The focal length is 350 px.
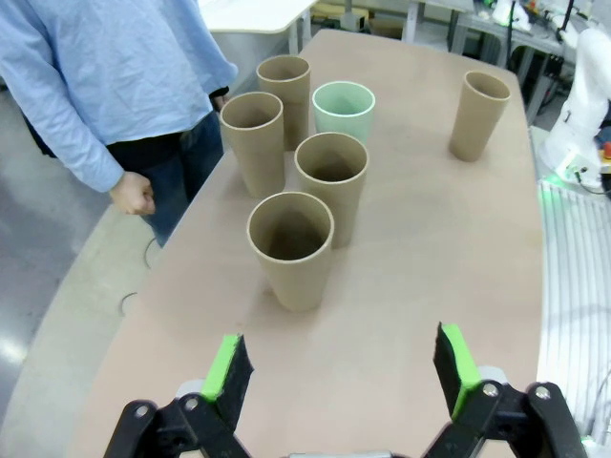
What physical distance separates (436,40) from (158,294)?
2.225 m

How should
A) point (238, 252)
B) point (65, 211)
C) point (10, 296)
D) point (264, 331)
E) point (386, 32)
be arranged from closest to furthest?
point (264, 331), point (238, 252), point (10, 296), point (65, 211), point (386, 32)

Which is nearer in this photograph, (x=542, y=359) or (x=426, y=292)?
(x=426, y=292)

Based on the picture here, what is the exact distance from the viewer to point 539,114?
1999 millimetres

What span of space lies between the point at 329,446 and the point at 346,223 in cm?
28.9

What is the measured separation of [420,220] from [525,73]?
7.970 ft

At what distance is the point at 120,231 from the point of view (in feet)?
5.631

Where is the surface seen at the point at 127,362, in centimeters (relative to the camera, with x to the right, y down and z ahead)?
(-25.5, 18.2, 42.6)

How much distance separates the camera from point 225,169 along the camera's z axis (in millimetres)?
619

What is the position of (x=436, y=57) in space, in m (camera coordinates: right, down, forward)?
(0.367, -0.498, 0.840)

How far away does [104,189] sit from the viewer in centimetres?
58.4

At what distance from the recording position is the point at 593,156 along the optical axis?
0.706 m

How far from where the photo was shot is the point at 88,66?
0.453 metres

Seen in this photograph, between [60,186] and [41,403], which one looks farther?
[60,186]

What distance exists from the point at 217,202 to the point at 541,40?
6.577ft

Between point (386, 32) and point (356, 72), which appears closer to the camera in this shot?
point (356, 72)

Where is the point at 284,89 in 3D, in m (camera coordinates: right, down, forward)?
(-0.033, -0.228, 0.510)

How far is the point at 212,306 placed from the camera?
18.63 inches

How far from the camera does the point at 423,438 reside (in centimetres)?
36.2

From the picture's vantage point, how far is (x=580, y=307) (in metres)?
0.573

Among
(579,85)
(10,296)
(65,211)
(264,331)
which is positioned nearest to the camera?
(264,331)

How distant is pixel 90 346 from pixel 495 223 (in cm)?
165.9

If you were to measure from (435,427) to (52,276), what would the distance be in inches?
78.10
